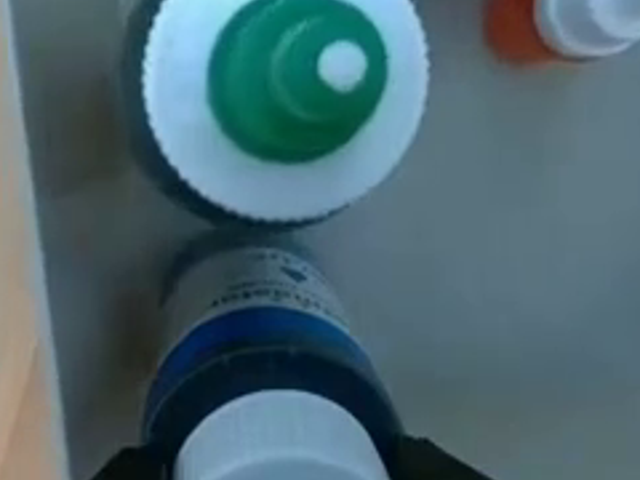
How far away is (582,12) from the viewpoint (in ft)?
0.496

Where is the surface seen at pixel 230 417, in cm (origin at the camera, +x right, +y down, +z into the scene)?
(-0.9, 1.9, 8.9)

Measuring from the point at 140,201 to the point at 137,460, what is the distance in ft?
0.281

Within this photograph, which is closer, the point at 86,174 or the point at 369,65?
the point at 369,65

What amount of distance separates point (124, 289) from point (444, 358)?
0.067 meters

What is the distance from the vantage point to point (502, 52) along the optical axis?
0.569ft

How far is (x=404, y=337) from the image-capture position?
0.590ft

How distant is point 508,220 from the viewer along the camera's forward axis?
7.09 inches

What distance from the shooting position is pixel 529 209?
0.180 metres

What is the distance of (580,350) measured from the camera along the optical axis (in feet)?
0.618

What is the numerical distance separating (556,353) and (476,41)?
6.6 cm

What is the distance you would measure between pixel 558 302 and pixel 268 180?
0.386 ft

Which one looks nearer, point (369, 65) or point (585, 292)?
point (369, 65)

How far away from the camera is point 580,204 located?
0.598 ft

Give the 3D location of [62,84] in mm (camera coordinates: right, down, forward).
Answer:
(-52, -31, 171)

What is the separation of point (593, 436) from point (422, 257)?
55 millimetres

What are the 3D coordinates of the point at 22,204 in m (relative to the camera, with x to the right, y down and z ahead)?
(-0.062, -0.008, 0.175)

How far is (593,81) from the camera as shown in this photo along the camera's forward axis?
17.8cm

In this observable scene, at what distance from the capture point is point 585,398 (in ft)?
0.623
